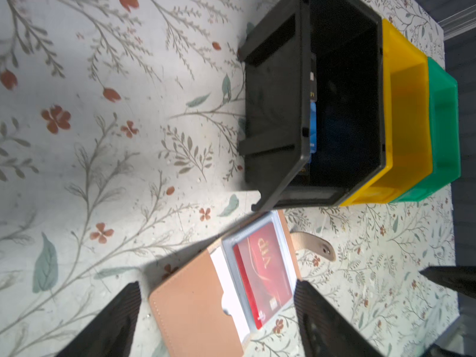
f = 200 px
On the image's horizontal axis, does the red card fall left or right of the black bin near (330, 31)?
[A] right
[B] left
B
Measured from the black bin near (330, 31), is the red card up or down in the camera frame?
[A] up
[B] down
B
